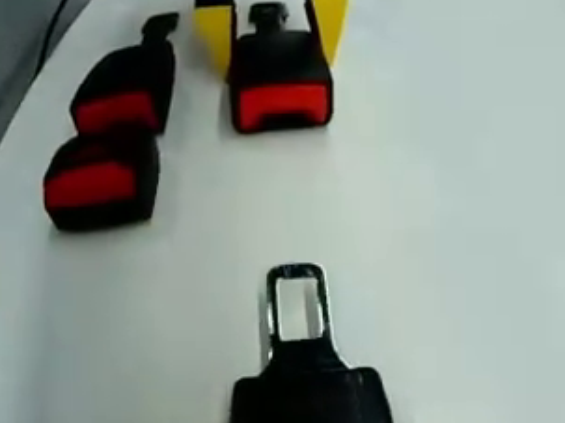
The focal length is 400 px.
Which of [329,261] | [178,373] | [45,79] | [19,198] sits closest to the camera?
[178,373]

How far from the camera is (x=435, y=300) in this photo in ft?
0.509

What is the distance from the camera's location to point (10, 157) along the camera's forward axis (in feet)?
0.711

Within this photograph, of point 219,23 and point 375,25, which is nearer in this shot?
point 219,23

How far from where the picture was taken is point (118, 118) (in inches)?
7.51

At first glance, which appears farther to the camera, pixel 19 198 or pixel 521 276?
pixel 19 198

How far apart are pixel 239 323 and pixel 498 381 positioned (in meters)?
0.110

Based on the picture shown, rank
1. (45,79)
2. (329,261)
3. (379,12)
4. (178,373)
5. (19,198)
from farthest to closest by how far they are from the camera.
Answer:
(379,12), (45,79), (19,198), (329,261), (178,373)

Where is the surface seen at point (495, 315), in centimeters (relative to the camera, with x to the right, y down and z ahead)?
(9.2, 4.4, 15.0)

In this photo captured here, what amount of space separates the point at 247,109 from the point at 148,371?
0.433 ft

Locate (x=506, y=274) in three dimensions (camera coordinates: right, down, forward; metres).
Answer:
(0.103, 0.028, 0.160)

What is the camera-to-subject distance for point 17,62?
0.292 metres

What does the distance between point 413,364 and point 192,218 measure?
11.6cm

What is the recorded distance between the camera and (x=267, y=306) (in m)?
0.154

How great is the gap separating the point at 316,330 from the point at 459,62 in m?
0.224

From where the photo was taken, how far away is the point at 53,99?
0.248m

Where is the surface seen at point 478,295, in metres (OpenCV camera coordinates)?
(0.086, 0.036, 0.156)

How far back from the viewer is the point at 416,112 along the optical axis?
22.2 centimetres

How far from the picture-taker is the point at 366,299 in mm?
157

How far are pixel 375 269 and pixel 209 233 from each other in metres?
0.075

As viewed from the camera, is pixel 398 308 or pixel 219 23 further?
pixel 219 23

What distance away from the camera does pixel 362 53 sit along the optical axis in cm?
25.9

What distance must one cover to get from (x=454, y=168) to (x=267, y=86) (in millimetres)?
106
